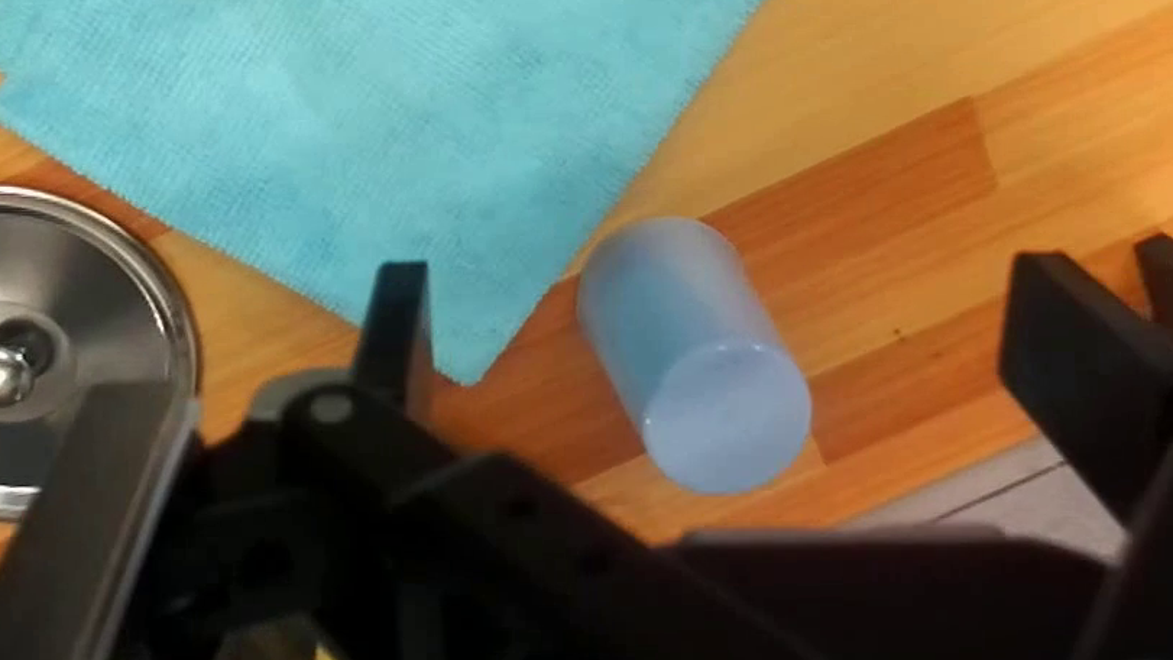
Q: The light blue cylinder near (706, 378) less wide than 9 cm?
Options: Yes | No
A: Yes
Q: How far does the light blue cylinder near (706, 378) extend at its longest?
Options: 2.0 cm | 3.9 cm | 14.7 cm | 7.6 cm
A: 7.6 cm
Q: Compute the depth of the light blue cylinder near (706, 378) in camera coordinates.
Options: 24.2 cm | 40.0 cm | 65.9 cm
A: 24.2 cm
